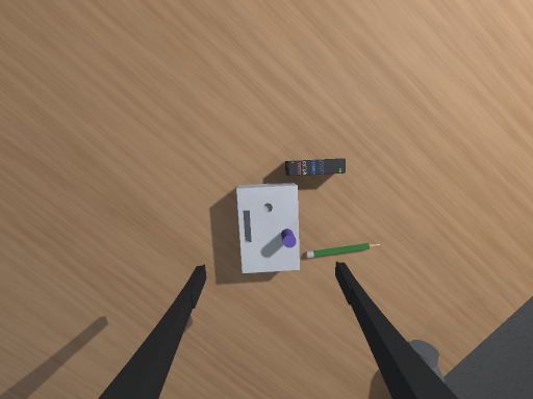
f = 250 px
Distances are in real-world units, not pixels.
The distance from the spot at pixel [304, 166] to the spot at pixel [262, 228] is 3.0 in.
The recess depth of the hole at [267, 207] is 0.2 in.
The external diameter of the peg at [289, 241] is 0.5 in.
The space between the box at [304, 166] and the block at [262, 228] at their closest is 0.4 in.
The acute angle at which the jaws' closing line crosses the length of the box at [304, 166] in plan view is 1°.
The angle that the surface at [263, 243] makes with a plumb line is 90°.
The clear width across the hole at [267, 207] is 0.4 in.
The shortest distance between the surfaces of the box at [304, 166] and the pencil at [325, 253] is 3.5 in.
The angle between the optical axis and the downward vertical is 10°.
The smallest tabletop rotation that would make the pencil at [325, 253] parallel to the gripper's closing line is 6°.
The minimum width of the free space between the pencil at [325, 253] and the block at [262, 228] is 0.5 in.
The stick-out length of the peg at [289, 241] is 0.9 in.
